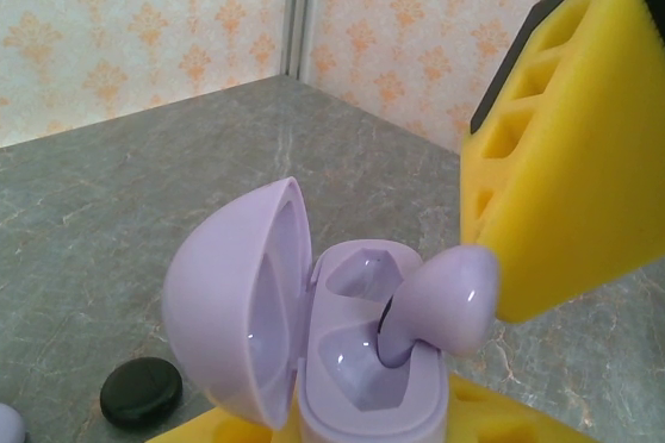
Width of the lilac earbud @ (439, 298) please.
0.015 meters.

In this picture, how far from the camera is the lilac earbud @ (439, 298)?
0.061 meters.

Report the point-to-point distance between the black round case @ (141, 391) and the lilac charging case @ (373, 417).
0.295 meters.

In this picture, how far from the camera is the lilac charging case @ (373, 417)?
0.056 meters.

